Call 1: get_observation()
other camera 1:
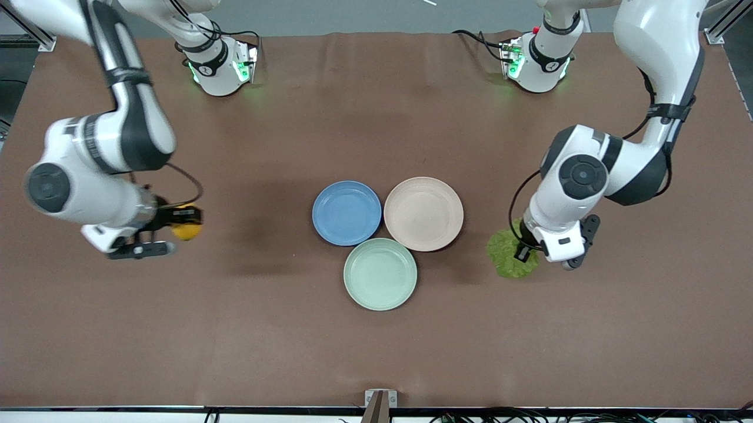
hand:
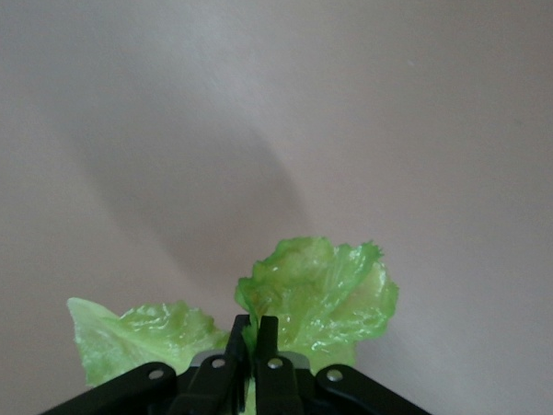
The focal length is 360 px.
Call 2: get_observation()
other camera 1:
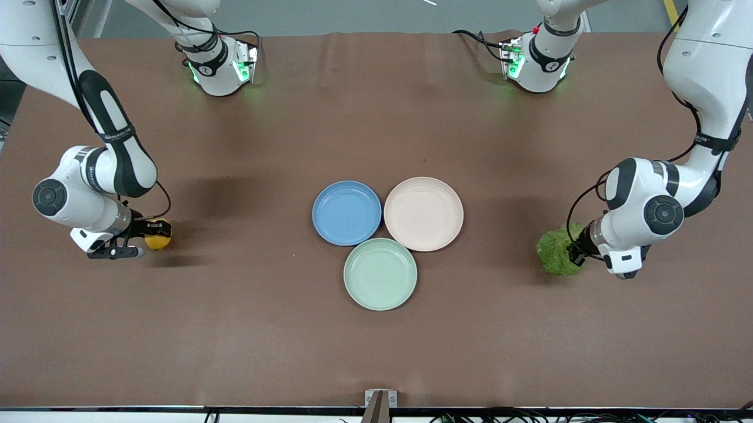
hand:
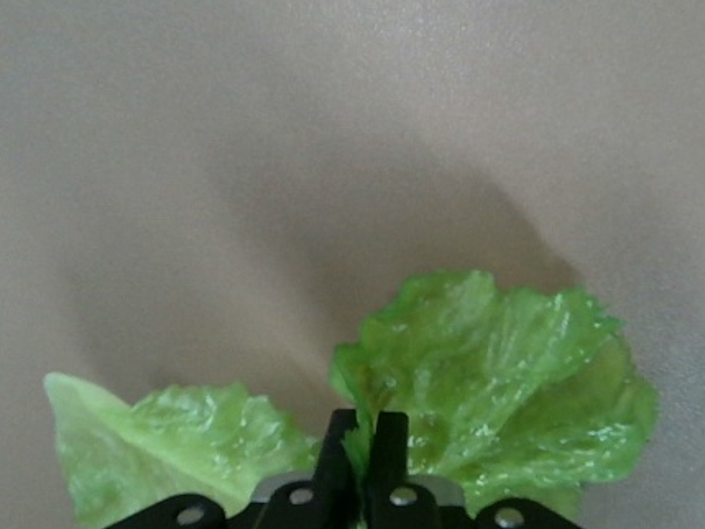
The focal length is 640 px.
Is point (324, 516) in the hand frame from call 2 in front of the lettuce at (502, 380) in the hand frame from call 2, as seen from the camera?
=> yes
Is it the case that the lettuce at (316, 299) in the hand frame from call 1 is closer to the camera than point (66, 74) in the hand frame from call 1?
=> yes
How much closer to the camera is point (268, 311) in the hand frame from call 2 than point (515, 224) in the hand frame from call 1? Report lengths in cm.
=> 11.3 cm
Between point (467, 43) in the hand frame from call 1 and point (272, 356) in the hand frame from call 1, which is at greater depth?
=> point (467, 43) in the hand frame from call 1
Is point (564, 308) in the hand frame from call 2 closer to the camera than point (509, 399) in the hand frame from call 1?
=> yes
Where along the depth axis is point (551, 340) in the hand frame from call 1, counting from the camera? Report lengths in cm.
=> 31.6 cm
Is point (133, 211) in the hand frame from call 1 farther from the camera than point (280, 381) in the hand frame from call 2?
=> yes
